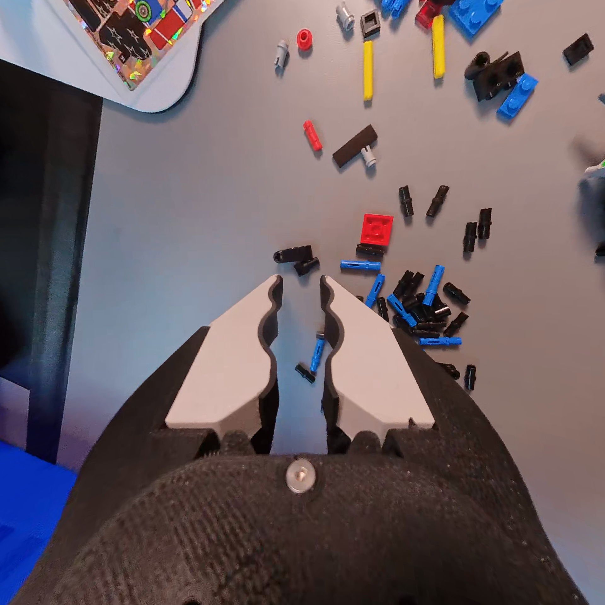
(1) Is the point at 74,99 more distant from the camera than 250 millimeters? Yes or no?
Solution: No
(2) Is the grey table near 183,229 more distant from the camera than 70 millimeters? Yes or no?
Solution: Yes
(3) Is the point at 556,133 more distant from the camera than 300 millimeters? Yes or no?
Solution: No
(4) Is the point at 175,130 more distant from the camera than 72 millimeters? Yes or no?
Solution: Yes
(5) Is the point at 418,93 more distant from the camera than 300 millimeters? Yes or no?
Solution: No
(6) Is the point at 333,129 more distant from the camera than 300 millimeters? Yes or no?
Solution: No
